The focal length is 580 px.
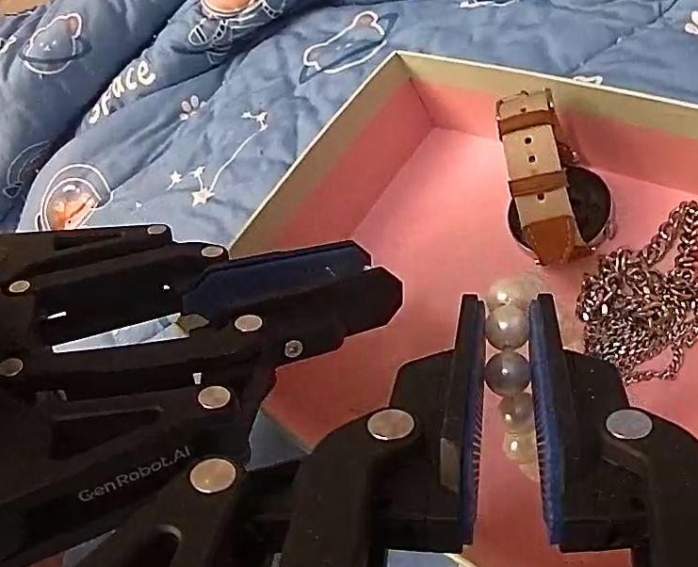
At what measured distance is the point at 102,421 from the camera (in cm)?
11.2

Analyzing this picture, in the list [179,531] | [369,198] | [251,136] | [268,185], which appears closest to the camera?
[179,531]

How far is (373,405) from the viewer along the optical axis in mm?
215

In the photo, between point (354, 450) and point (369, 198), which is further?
point (369, 198)

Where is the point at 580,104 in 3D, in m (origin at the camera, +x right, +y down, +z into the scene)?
(0.080, -0.062, 0.184)

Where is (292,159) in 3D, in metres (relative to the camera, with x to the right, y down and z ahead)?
(-0.031, -0.064, 0.302)

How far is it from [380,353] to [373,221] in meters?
0.064

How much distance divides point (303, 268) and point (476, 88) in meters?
0.108

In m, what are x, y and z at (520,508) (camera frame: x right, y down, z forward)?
(0.049, 0.073, 0.170)

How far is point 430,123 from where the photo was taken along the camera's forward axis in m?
0.266

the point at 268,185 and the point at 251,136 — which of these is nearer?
the point at 268,185

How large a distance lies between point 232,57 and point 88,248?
0.841ft

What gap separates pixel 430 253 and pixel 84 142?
284mm

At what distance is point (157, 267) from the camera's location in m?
0.170

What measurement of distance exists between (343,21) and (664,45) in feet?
0.669

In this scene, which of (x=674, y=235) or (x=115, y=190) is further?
(x=115, y=190)

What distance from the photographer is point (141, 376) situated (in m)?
0.125

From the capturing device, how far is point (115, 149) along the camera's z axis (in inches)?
14.73

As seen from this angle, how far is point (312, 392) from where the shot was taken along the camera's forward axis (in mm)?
232

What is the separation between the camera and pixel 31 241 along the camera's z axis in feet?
0.574

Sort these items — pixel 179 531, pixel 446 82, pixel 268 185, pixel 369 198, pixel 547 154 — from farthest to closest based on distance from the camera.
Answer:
pixel 268 185, pixel 369 198, pixel 446 82, pixel 547 154, pixel 179 531

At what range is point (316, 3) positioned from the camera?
358 mm
